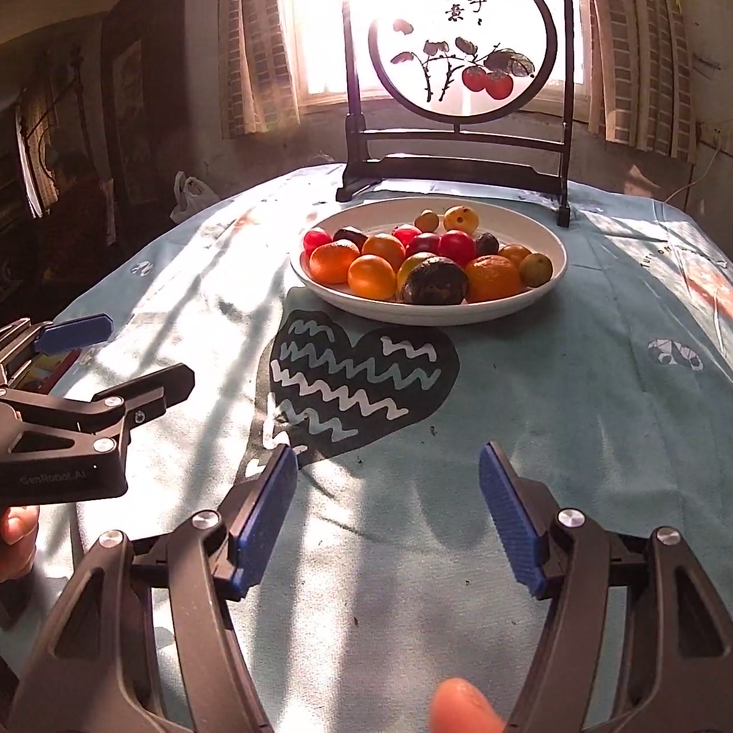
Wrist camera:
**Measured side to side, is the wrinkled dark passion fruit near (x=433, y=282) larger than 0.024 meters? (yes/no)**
yes

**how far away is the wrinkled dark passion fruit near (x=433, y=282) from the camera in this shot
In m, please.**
approximately 0.223 meters

